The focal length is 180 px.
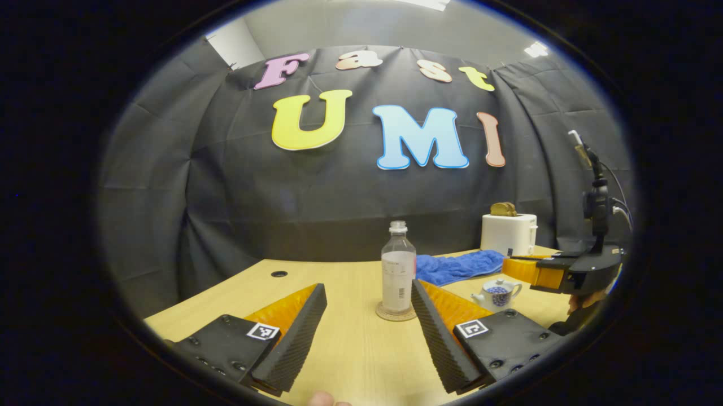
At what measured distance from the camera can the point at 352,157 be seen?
681mm

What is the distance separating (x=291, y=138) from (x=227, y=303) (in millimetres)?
718

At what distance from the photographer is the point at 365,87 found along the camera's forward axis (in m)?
0.688

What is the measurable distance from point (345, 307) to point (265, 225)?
19.89 inches

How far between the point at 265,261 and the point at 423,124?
98.7 cm

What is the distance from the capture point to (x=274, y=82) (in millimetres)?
675

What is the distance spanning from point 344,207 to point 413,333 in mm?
534

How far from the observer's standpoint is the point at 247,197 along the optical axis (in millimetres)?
664

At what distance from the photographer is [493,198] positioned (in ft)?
2.287

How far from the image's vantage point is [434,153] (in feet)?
2.269

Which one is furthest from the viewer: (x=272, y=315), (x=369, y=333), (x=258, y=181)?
(x=258, y=181)

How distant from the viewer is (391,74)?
694mm

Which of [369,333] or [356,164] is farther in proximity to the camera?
[356,164]

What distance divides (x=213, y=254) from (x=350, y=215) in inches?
29.76

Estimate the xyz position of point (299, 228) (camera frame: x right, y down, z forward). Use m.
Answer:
(-0.249, 0.101, 0.674)

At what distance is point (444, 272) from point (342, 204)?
1.476 feet

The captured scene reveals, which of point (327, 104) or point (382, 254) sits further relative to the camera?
point (327, 104)

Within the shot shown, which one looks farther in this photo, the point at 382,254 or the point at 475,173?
the point at 475,173

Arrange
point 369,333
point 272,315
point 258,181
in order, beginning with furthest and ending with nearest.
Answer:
point 258,181 > point 369,333 > point 272,315

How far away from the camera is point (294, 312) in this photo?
9.0cm

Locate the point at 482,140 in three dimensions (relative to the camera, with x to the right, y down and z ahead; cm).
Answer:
(59.8, -36.6, 69.9)

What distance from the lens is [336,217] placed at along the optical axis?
67.8 centimetres

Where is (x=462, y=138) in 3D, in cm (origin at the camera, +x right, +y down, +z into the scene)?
(46.4, -35.1, 69.5)
